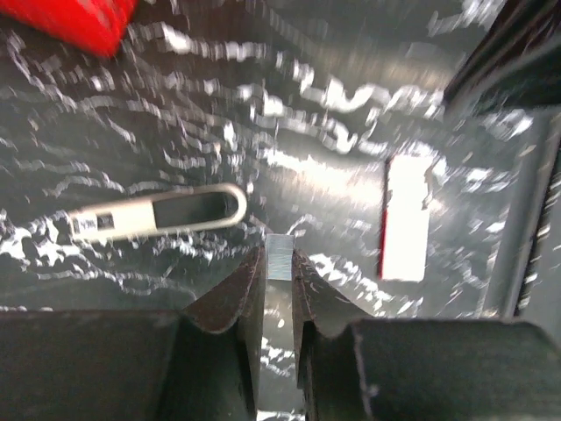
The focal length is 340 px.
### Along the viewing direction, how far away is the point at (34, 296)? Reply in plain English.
323 millimeters.

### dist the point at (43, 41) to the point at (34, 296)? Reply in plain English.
approx 238 millimeters

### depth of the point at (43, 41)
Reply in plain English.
It's 312 millimeters away.

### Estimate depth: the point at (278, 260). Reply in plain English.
About 149 millimeters from the camera.

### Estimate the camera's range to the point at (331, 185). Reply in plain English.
333 millimeters or so.

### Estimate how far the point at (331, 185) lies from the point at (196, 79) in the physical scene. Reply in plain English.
It's about 163 millimeters.

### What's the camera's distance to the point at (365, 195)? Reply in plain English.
Maybe 335 millimeters.

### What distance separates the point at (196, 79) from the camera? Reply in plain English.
321 millimeters.

